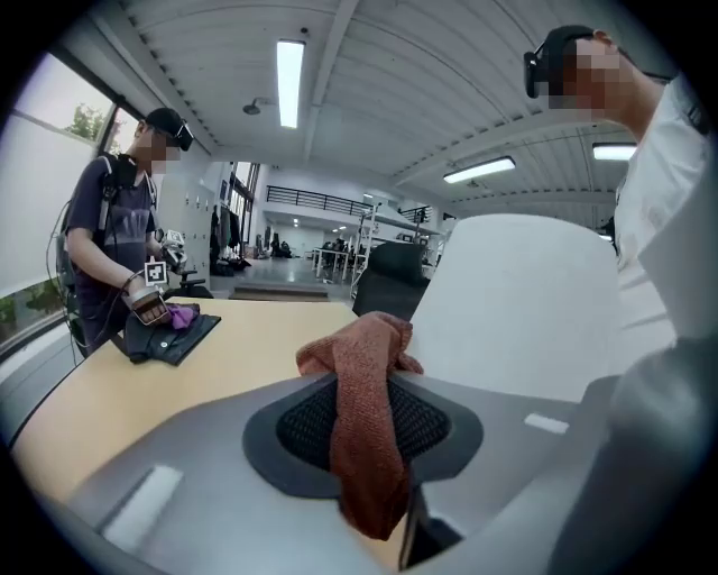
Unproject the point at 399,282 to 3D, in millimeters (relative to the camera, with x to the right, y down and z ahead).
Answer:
(188, -24, 745)

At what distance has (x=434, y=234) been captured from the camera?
376.0 centimetres

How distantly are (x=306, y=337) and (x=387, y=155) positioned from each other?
10.773 ft

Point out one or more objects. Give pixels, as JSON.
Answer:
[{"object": "rust-brown knitted cloth", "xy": [366, 434]}]

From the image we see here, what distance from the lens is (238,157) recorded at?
2.330 metres

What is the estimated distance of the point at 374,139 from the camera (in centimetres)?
214.2

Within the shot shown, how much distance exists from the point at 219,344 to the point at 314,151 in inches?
140.77

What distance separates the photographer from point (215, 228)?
8.602ft

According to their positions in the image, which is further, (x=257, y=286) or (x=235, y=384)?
(x=257, y=286)

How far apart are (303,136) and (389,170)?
71.37 inches

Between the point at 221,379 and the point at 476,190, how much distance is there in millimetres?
4541

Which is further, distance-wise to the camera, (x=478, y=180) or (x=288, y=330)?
(x=478, y=180)

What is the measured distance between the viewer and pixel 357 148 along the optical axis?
246.8 centimetres

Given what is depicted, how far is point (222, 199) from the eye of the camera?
3.024 metres

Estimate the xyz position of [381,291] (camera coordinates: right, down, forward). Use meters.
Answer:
(0.116, 0.018, 0.815)

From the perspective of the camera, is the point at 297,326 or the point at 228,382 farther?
the point at 297,326

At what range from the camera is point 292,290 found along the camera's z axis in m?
3.023

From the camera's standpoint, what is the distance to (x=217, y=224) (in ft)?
8.584
